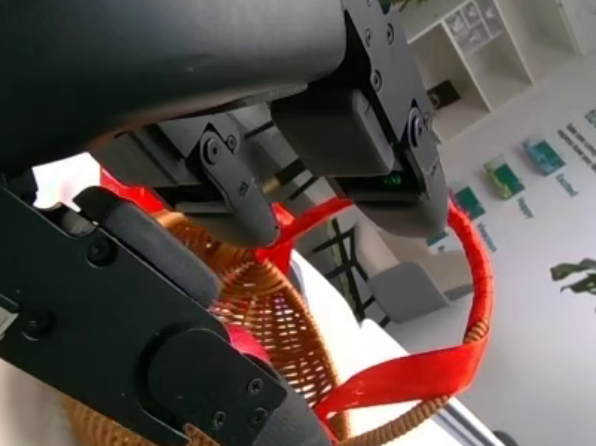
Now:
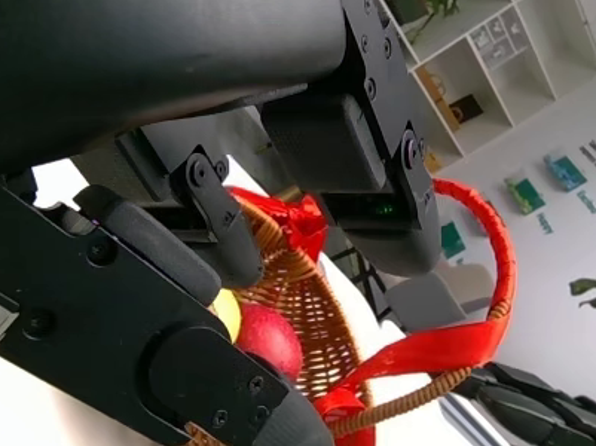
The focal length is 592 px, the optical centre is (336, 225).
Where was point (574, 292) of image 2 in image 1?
[555, 277]
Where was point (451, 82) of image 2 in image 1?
[427, 68]
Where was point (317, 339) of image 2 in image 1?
[289, 353]
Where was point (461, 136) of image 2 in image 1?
[438, 122]
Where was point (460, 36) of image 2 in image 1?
[435, 22]
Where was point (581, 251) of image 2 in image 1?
[561, 235]
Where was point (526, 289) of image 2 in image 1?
[508, 273]
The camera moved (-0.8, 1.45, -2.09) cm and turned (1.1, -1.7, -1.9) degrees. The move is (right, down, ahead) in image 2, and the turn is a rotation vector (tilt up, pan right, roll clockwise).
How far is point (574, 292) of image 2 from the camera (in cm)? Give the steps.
Same point in image 1: (555, 277)
Lens distortion: small
With the camera's turn undone = (555, 277) rotated by (-1.1, 1.7, 1.9) degrees = (574, 297)
Shift in y = 297 - 292 = 5 px, too small to triangulate
Depth by eye ≈ 194.9 cm
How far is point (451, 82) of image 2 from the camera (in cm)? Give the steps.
Same point in image 1: (427, 68)
Lens distortion: small
With the camera's turn undone = (427, 68) rotated by (-1.1, 1.7, 1.9) degrees = (450, 83)
Shift in x = 450 - 451 = -1 px, too small to triangulate
Depth by eye ≈ 431.1 cm
